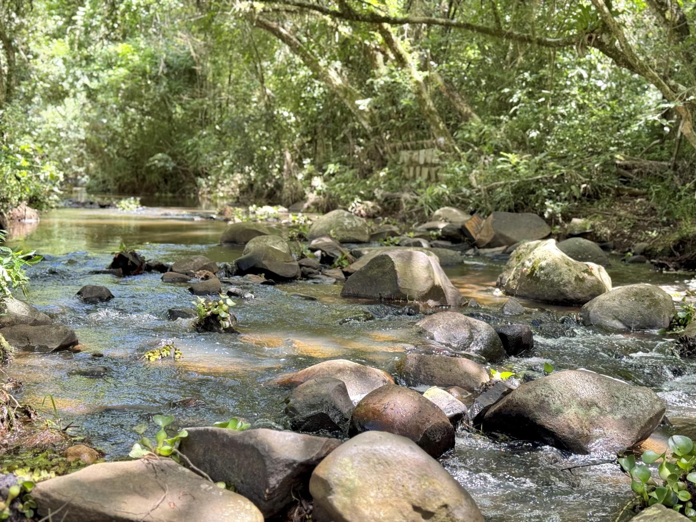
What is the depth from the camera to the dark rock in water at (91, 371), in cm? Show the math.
Edges: (75, 373), (107, 368)
Actual span parallel to the image plane ≈ 18.7 cm
Span in the image = √((107 − 75)² + (373 − 368)²) = 32 px
Focal length ≈ 670 px
Distance from the camera = focal length × actual span ÷ span in the image = 670 × 18.7 ÷ 32 = 391.5 cm
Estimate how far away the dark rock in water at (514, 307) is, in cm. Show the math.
Edges: (501, 308), (524, 308)
Actual span parallel to the image plane ≈ 21.5 cm
Span in the image = 524 − 501 = 23 px
Distance from the camera = focal length × actual span ÷ span in the image = 670 × 21.5 ÷ 23 = 626.3 cm
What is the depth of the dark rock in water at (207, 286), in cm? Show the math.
Edges: (188, 290), (221, 284)
Actual span parallel to the image plane ≈ 31.8 cm
Span in the image = √((221 − 188)² + (290 − 284)²) = 34 px
Distance from the camera = focal length × actual span ÷ span in the image = 670 × 31.8 ÷ 34 = 626.6 cm
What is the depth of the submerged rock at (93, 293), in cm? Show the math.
Edges: (76, 294), (112, 294)
Actual span parallel to the image plane ≈ 32.3 cm
Span in the image = 112 − 76 = 36 px
Distance from the camera = focal length × actual span ÷ span in the image = 670 × 32.3 ÷ 36 = 601.1 cm
